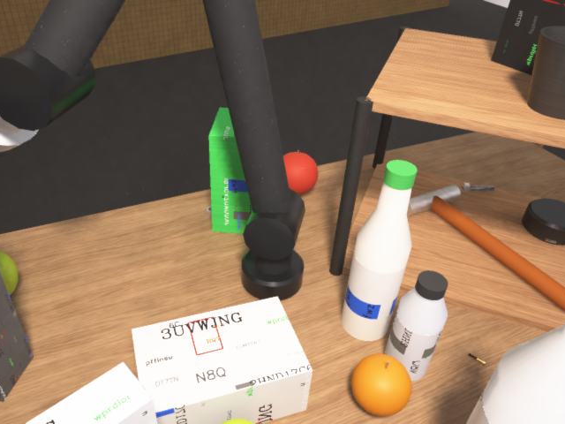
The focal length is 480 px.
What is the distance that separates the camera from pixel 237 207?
0.71m

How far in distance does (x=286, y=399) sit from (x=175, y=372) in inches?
4.59

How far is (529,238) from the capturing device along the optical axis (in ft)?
2.49

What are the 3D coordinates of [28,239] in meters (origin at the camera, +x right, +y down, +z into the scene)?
(-0.378, 0.041, 0.702)

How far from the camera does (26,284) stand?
630mm

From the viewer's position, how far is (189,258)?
69.1cm

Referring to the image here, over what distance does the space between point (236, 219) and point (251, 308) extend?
0.733ft

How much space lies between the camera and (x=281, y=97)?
9.305ft

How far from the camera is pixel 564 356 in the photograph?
0.989 ft

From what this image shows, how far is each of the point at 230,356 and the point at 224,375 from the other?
2.3 centimetres

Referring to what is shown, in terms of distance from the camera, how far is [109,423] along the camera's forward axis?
1.060 ft

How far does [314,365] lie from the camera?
558 mm

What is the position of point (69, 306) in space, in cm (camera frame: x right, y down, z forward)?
(-27.3, 12.1, 60.4)

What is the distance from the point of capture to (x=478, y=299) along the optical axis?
0.65 meters

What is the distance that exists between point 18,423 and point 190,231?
342 mm

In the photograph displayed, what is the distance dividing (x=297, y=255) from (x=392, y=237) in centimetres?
18.4

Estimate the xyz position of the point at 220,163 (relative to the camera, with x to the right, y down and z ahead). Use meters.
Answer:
(-0.088, -0.068, 0.668)
